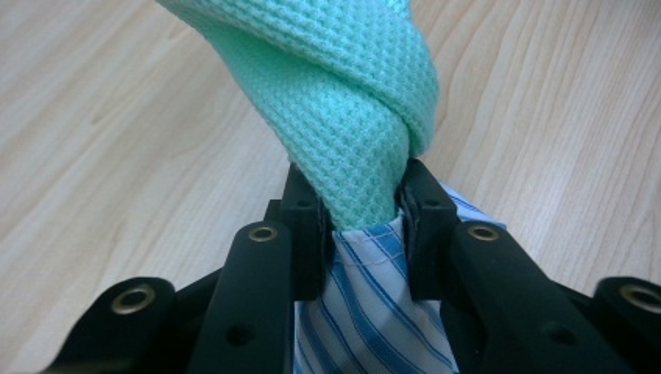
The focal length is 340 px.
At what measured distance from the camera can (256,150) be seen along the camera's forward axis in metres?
0.189

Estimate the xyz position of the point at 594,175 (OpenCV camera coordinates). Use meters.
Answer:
(0.133, -0.006, 0.168)

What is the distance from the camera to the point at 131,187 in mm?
188

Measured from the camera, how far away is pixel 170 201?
18.3 cm

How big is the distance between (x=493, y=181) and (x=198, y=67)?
0.187 metres

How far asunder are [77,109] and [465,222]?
0.783ft

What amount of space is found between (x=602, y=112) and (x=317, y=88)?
0.178 meters

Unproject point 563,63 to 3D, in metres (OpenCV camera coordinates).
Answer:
(0.135, -0.071, 0.192)

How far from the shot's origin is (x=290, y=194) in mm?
89

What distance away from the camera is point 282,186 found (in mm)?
180

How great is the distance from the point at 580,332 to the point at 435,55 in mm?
184

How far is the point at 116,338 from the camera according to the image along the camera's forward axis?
52mm

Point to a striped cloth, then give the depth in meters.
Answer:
(373, 310), 0.088 meters

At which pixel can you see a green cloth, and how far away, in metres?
[343, 102], 0.084 metres

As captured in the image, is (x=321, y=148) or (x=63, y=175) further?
(x=63, y=175)

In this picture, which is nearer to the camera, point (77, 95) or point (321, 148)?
point (321, 148)

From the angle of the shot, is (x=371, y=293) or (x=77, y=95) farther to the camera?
(x=77, y=95)

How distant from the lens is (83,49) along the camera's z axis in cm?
22.9

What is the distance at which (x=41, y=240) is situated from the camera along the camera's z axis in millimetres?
181
